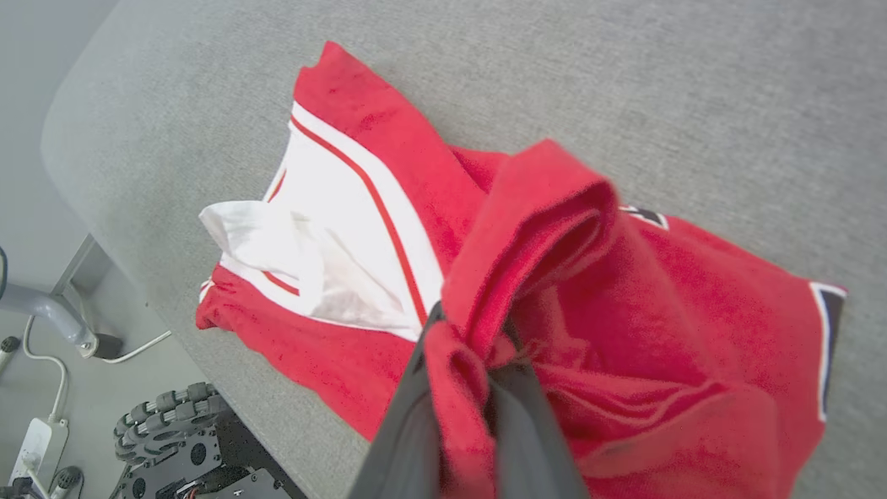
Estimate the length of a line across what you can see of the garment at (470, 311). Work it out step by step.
Actual span ≈ 27.1 cm
Endpoints: (253, 201), (795, 477)
Span in pixels = √((795 - 253)² + (477 - 201)²) = 608 px
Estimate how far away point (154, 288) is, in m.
0.298
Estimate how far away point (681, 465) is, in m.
0.128
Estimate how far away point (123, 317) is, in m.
0.931
